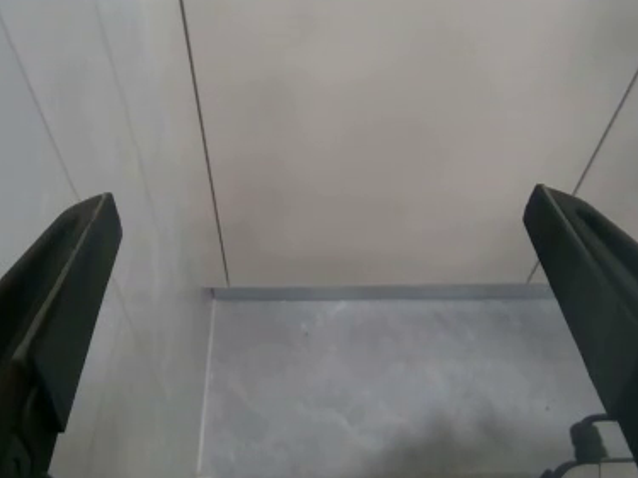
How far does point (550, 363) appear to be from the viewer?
0.773 metres

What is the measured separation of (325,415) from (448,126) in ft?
1.301

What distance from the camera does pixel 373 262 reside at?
68.0 cm

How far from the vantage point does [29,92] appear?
24.5 centimetres

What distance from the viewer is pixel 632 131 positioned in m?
0.554

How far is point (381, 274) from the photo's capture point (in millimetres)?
702

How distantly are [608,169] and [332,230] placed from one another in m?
0.291

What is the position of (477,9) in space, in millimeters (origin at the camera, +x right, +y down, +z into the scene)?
(120, -177, 434)

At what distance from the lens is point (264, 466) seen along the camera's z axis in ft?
2.210

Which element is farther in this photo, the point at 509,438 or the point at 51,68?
the point at 509,438

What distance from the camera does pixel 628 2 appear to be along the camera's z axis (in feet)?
1.450

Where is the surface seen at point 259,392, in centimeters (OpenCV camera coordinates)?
(-8.0, 19.9, 72.6)

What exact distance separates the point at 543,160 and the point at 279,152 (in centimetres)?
26.3

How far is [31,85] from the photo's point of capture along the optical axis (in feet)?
0.811

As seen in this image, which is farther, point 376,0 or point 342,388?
point 342,388

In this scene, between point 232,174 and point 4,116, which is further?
point 232,174

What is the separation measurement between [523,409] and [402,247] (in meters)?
0.275

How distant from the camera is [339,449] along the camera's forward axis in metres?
0.693

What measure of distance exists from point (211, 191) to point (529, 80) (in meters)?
0.314

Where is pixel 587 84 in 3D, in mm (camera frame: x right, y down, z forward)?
(233, -135, 500)

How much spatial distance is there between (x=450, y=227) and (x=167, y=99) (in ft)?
1.108

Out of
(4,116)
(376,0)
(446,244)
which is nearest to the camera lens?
(4,116)

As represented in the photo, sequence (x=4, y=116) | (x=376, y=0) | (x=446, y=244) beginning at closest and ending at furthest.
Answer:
(x=4, y=116) → (x=376, y=0) → (x=446, y=244)
